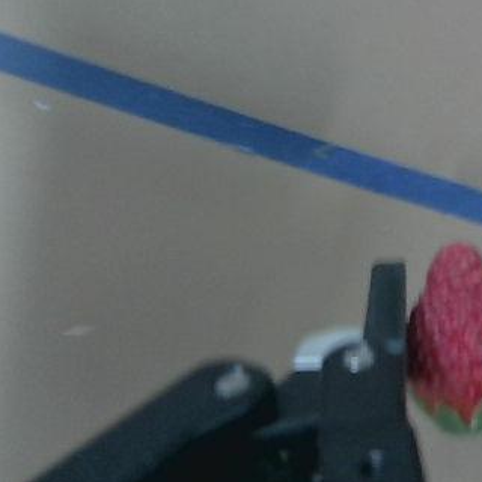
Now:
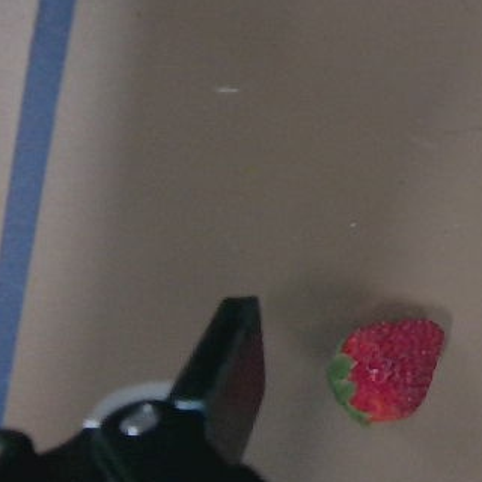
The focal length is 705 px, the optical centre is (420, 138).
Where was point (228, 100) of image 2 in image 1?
[66, 342]
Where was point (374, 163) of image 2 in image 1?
hidden
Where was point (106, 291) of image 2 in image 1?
out of view
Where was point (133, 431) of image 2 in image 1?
on the gripper
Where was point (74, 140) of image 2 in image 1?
out of view
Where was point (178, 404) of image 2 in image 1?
on the gripper
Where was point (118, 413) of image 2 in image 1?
on the gripper
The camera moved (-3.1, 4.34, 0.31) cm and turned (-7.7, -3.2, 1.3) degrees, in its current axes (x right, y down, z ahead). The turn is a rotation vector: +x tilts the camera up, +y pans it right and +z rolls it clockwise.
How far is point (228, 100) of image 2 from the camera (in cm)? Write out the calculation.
In image 1: (66, 342)
Lens distortion: small
Corrected for the turn = (66, 342) rotated by (7.7, 3.2, -1.3) degrees = (127, 246)
Disparity in y = 246 - 100 = 146 px
Pixels from centre = 246 - 138 = 108 px
Depth = (focal length × move down - pixels from centre × move ahead) / disparity = (705 × 4.34 - 108 × 0.31) / 146 = (3059.7 - 33.48) / 146 = 3026.22 / 146 = 20.7 cm
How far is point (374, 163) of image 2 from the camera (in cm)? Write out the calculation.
In image 1: hidden, so can't triangulate
Depth by eye ≈ 21.5 cm
